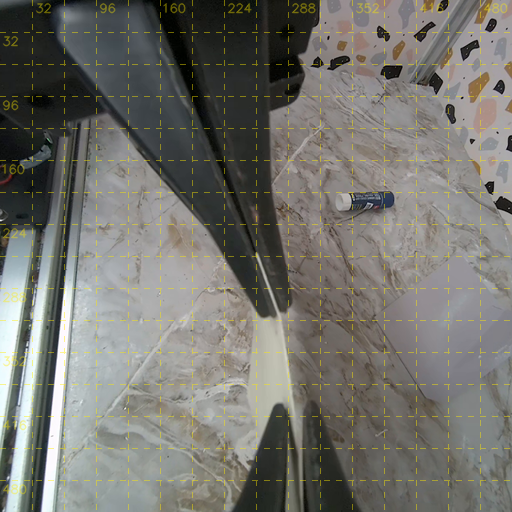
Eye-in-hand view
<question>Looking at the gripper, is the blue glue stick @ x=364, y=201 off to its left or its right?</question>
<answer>right</answer>
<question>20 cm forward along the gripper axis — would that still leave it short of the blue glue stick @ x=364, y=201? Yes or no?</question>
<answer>yes</answer>
